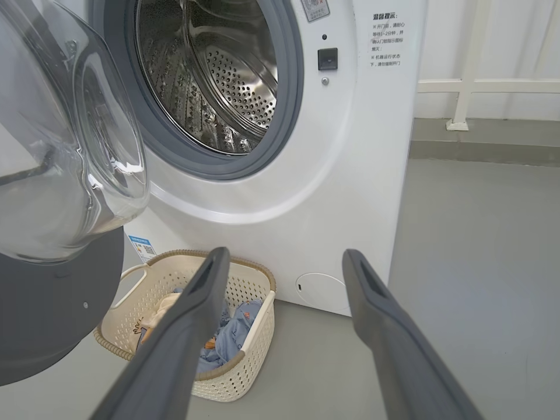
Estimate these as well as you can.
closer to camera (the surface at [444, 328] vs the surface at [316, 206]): The surface at [316, 206]
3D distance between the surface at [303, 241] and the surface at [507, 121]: 1.068 m
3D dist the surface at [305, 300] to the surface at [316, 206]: 0.225 m
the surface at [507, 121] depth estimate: 1.054 m
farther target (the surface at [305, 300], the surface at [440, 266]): The surface at [440, 266]
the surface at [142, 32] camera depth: 0.456 m
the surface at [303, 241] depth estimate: 0.459 m
